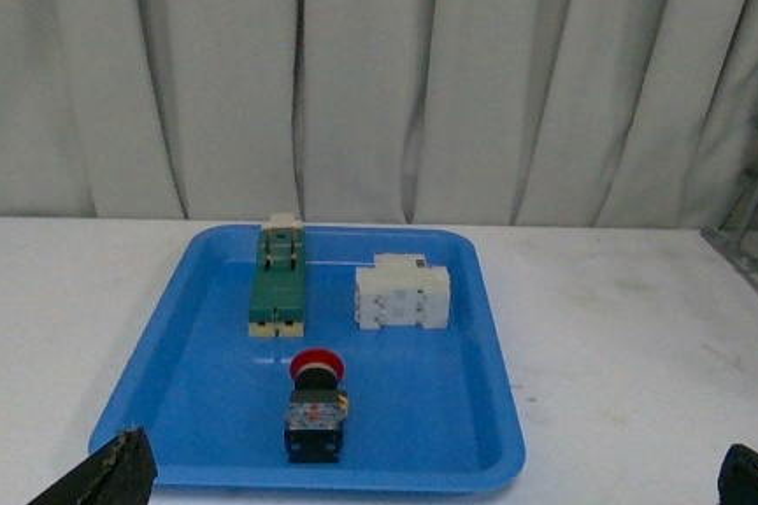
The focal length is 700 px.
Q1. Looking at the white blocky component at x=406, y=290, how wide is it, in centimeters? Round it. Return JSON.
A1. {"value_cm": 8}

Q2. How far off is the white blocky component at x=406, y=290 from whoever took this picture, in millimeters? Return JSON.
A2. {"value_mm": 575}

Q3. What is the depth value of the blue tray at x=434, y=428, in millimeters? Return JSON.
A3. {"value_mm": 483}

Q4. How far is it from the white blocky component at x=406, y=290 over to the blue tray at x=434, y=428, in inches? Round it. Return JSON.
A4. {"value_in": 5}

